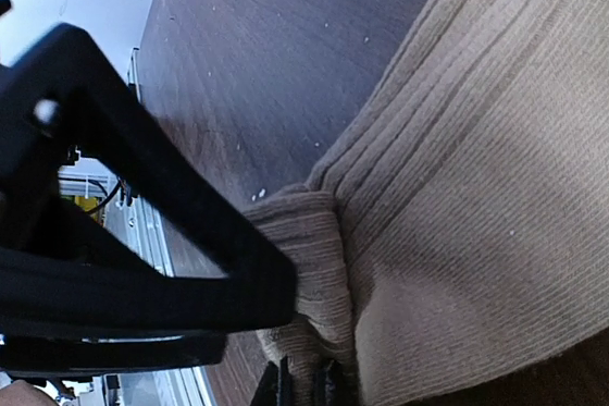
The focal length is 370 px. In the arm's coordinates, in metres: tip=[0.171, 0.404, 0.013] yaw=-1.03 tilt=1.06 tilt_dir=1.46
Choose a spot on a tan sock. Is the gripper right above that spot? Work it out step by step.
Tan sock: pixel (481, 193)
Where the gripper would land: (337, 365)
Gap right in the picture ~ 0.048 m
Gap up in the picture ~ 0.046 m
Picture right, in the arm's axes = (cos(yaw), sin(yaw)) = (cos(-1.03), sin(-1.03)) = (0.515, -0.857)
Picture up, in the arm's axes = (-sin(yaw), cos(yaw)) = (0.857, 0.515)
Move = gap right * picture right + gap up * picture up = 0.048 * (0.515, -0.857) + 0.046 * (0.857, 0.515) = (0.064, -0.017) m
Goal = tip + move = (0.171, 0.404) + (0.064, -0.017) = (0.235, 0.387) m
Distance to move = sqrt(0.064**2 + (-0.017)**2) = 0.066 m
Lined up (within 0.02 m)? 0.066 >= 0.02, so no
